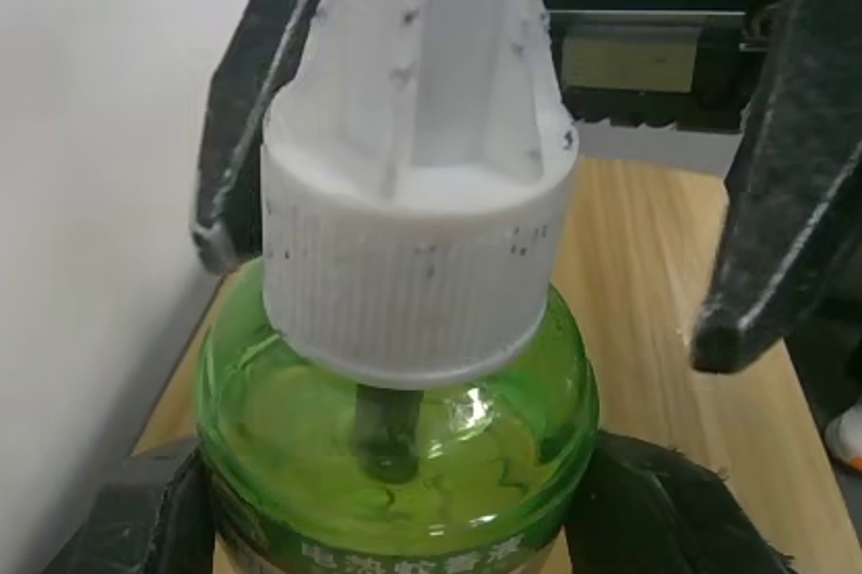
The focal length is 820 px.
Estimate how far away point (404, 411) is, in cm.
7.0
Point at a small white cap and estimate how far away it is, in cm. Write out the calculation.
Location: (418, 153)
Edges: (265, 141), (575, 141)
Apparent size = 575 − 265 = 310 px
Real size ≈ 2.3 cm
Depth = focal length × real size / apparent size = 820 × 2.3 / 310 = 6.1 cm
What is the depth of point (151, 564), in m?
0.067
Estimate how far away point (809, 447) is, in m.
0.321
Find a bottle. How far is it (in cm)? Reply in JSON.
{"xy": [395, 385], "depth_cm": 6.7}
